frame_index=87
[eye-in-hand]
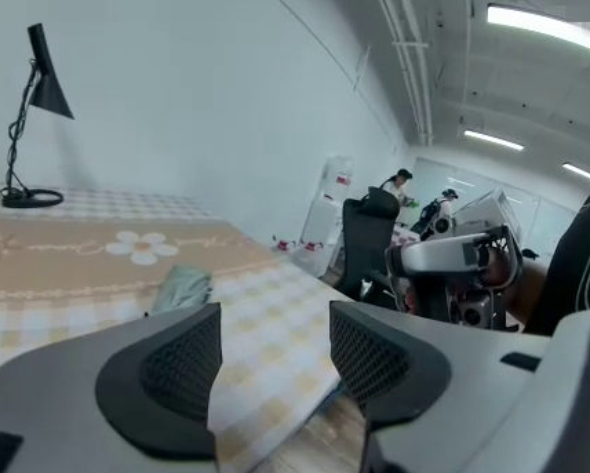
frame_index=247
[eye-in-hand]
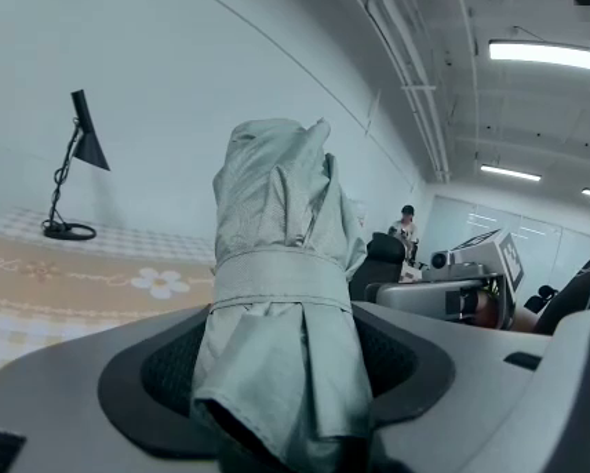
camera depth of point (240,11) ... 81.5 cm
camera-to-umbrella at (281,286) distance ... 8.9 cm
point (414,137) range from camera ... 333.8 cm
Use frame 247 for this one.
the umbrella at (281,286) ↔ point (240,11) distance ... 161.6 cm
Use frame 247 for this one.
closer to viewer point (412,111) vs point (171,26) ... point (171,26)
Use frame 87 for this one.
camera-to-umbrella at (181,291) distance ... 29.8 cm
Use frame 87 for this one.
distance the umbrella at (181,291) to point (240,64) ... 123.9 cm
